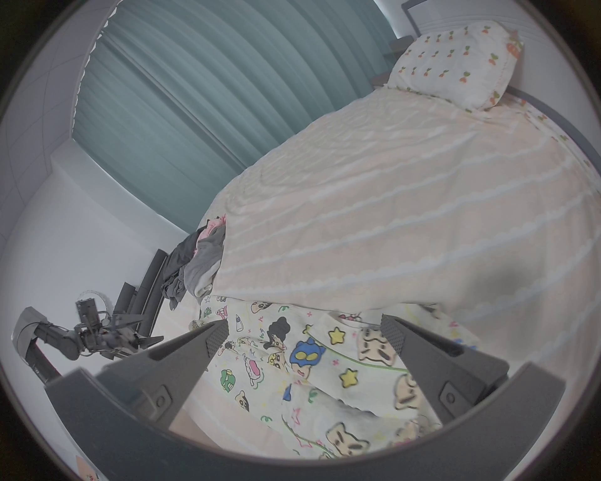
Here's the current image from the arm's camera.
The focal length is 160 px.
For this image, determine the depth of the spot at pixel (x=185, y=217). Measure in centimeters. Roughly is fine. Digits only. 200
Identify whichever of the spot at pixel (x=359, y=381) and the spot at pixel (x=266, y=264) lies farther from the camera. spot at pixel (x=266, y=264)
Is the spot at pixel (x=257, y=106) nearer than 51 cm to the camera or not? No
Tell me the distance between the camera and the spot at pixel (x=244, y=380). Measure in centimeters. Roughly is fine. Digits only. 22
